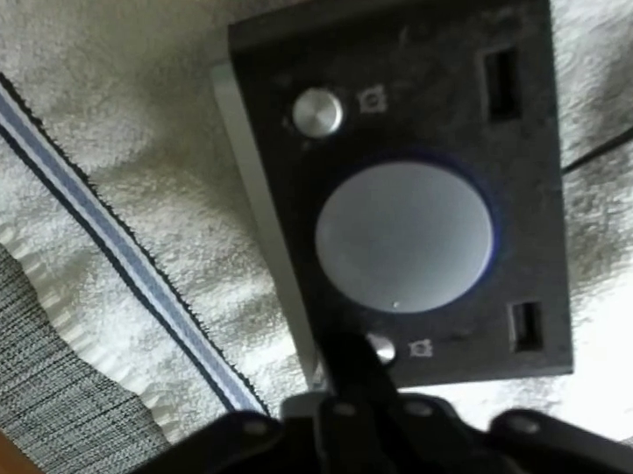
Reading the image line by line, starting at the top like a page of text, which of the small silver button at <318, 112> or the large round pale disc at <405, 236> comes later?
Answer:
the large round pale disc
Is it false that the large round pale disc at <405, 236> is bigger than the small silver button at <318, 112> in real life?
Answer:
no
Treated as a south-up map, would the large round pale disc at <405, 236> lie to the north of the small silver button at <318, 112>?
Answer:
yes
